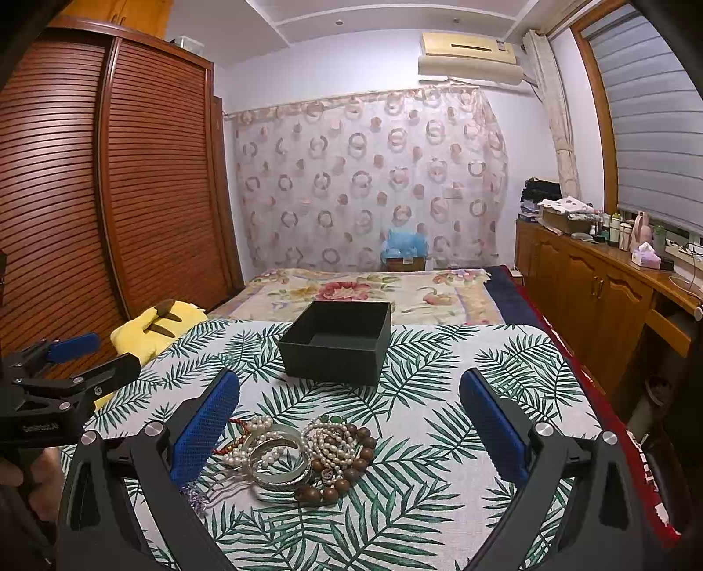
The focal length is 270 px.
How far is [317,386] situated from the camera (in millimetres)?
334

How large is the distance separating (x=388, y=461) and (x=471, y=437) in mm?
89

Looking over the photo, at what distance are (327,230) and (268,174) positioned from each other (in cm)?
74.2

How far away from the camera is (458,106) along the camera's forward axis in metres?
1.66

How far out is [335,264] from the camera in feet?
7.69

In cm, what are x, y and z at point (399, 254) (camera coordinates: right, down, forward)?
(38.2, -32.9, 209.1)

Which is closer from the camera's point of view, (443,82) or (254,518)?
(254,518)

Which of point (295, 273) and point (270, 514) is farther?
point (295, 273)

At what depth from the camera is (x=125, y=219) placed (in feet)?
2.34

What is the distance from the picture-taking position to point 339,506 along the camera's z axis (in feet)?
0.59

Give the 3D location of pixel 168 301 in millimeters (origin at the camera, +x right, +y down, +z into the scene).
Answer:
(-586, 15, 732)

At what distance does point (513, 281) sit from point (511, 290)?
0.12 meters

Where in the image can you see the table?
(505, 395)

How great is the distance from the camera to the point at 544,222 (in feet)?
4.96

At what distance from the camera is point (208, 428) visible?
79 millimetres

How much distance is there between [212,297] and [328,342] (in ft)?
3.69

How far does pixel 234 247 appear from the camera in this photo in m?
2.24

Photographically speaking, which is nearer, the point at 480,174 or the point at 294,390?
the point at 294,390
